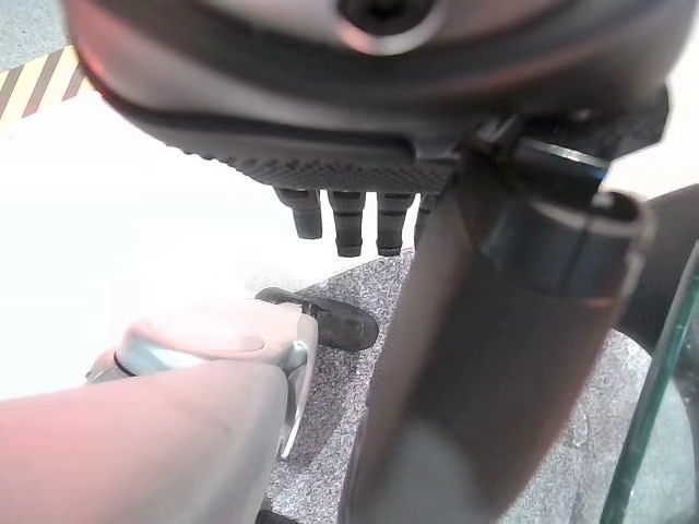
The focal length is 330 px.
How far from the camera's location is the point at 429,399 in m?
0.076

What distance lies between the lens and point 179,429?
123 mm

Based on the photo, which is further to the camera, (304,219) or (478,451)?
(304,219)

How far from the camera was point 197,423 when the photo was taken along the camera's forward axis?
13.1 cm

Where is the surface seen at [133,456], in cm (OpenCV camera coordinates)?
(-7.1, 5.5, 10.1)

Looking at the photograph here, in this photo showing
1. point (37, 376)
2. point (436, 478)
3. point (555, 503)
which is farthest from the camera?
point (555, 503)

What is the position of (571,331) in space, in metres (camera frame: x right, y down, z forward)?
(0.038, 0.010, 0.061)

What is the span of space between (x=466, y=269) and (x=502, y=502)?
0.202 feet

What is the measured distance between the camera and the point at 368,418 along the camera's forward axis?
0.099 metres

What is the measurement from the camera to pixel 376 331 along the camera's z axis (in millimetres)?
557

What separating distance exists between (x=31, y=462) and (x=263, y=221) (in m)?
0.487

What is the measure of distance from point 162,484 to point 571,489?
762 mm

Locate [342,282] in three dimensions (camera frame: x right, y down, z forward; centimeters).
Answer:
(-4.1, 1.0, 55.8)

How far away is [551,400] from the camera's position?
69 mm

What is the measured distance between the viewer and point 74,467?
3.51 inches

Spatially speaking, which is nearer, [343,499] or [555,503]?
[343,499]

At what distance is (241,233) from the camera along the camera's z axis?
1.784 ft

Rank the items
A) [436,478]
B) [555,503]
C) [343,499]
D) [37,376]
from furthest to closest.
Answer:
[555,503] > [37,376] > [343,499] > [436,478]

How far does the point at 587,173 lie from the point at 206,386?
17.1cm

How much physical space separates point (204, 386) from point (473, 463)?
13.2 centimetres

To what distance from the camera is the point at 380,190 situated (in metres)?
0.085

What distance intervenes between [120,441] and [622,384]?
80.5 cm

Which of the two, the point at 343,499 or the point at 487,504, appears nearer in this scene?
the point at 487,504
